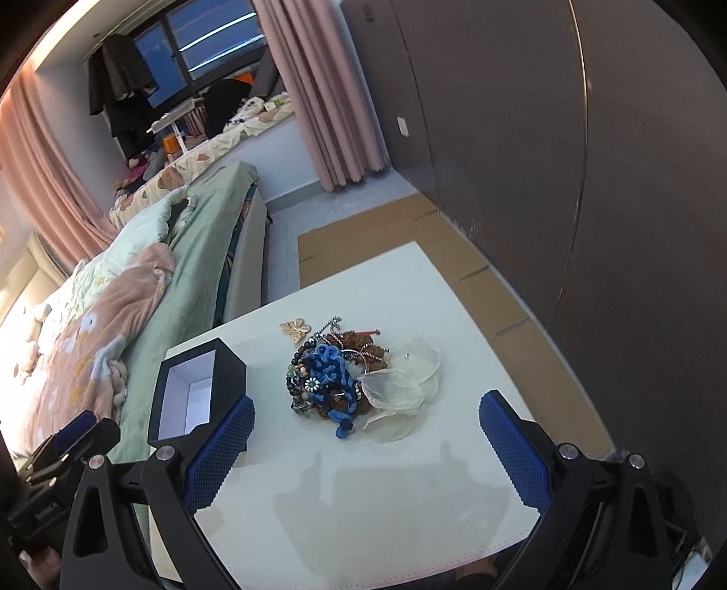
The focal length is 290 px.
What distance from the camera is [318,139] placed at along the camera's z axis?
4.671ft

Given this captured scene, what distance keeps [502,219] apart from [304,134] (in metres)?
1.179

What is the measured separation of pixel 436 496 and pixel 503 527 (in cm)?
6.3

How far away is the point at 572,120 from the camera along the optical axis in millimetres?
331

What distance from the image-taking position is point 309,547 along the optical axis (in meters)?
0.164

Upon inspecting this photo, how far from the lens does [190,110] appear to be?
1.259 meters

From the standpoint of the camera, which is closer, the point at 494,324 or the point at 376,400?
the point at 376,400

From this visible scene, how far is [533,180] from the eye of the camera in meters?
0.534

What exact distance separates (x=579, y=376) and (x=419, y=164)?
110.8 cm

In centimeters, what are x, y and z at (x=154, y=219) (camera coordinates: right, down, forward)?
(-73.3, -27.6, 77.5)

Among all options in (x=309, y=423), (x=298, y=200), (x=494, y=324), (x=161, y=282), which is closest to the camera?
(x=309, y=423)

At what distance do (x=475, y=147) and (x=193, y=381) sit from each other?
88.0 centimetres

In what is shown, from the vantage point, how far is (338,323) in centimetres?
33.6

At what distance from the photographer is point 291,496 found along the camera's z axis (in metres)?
0.204

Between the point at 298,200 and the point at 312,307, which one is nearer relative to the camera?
the point at 312,307

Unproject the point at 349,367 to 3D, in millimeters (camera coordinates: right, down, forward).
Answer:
(-14, 70, 268)

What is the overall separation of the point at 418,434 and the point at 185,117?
2.691 meters

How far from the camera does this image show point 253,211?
1308 mm

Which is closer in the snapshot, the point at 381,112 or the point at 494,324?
the point at 494,324

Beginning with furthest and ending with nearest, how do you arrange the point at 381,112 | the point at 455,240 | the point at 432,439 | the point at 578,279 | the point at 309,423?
1. the point at 381,112
2. the point at 455,240
3. the point at 578,279
4. the point at 309,423
5. the point at 432,439

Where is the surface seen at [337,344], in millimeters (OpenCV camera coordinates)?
(-27, 51, 290)

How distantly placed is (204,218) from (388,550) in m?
1.021

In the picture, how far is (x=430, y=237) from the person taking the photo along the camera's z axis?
113.4 cm
